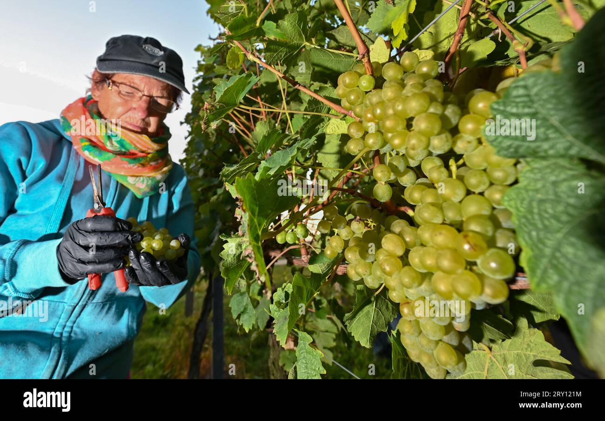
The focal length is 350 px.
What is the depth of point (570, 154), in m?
0.203
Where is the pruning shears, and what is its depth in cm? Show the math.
Location: (103, 211)
Endpoints: (90, 165), (120, 290)
Span in pixels = sqrt((120 - 90)^2 + (290 - 165)^2) = 129 px
Actual span: about 19.1 cm
Depth = focal length * actual span / span in pixels = 350 * 19.1 / 129 = 51.8 cm
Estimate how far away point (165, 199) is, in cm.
70.3
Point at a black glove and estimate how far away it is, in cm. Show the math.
Location: (103, 250)
Endpoints: (58, 265), (132, 227)
Span in pixels = sqrt((132 - 58)^2 + (265 - 227)^2) = 83 px
Actual span: about 11.6 cm
Depth = focal length * actual span / span in pixels = 350 * 11.6 / 83 = 48.9 cm
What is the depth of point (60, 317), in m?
0.544
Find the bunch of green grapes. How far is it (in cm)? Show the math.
Location: (439, 202)
Endpoints: (407, 52), (451, 371)
Span in pixels = sqrt((451 - 407)^2 + (371 - 52)^2) = 322 px
Actual span: about 23.8 cm
Depth = focal length * actual span / span in pixels = 350 * 23.8 / 322 = 25.9 cm
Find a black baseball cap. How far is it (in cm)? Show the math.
Location: (141, 59)
Endpoints: (105, 50), (181, 70)
Span in pixels = sqrt((181 - 105)^2 + (70 - 50)^2) = 79 px
Actual span: about 13.8 cm
Depth = focal length * actual span / span in pixels = 350 * 13.8 / 79 = 61.1 cm
